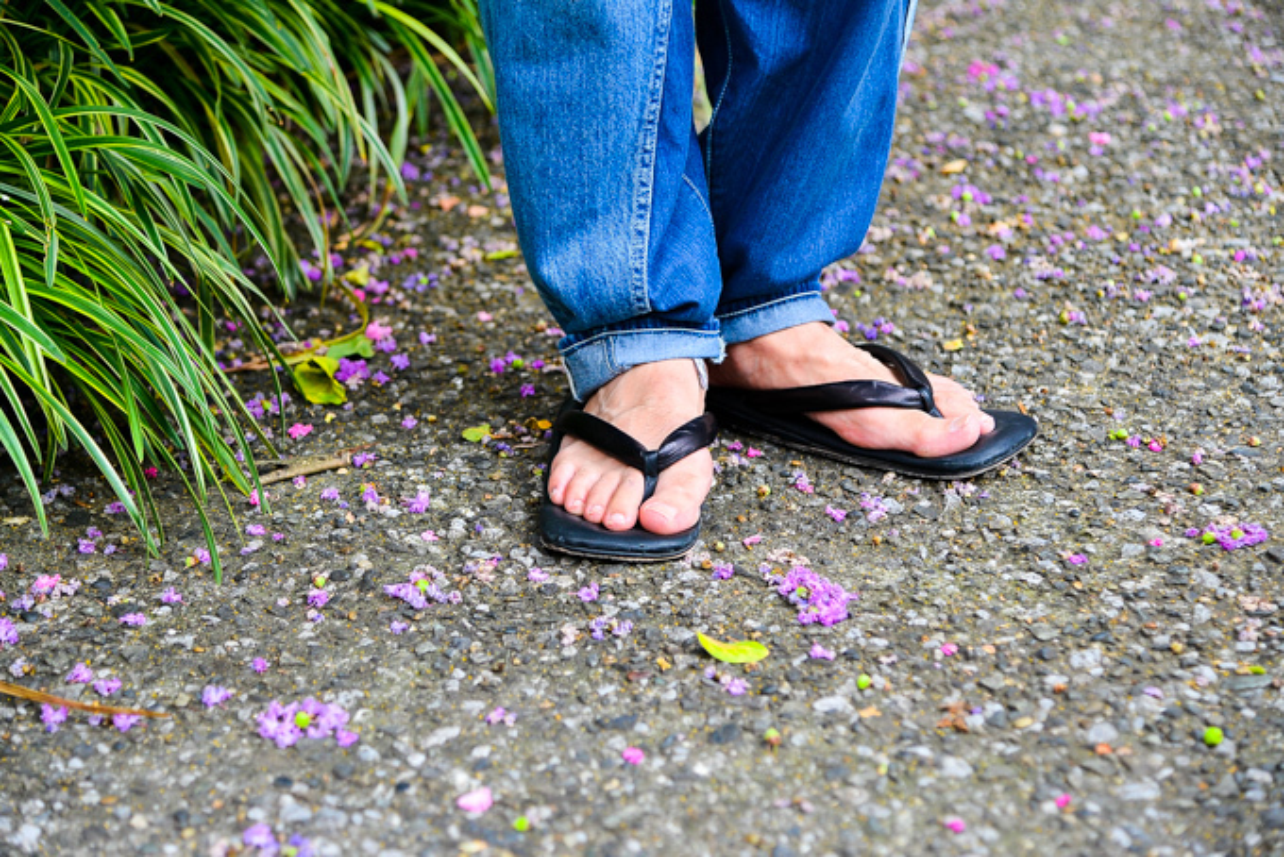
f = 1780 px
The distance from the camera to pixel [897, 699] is 1.04m.
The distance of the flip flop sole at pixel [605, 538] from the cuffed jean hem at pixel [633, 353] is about 0.14m.
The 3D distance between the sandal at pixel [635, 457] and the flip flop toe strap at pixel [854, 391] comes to 0.17m.
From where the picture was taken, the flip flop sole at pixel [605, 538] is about 1.15m away.
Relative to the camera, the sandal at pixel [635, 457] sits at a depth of 1.18m.
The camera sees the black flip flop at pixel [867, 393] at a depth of 1.23m.
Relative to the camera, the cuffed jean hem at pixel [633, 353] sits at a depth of 1.20m.
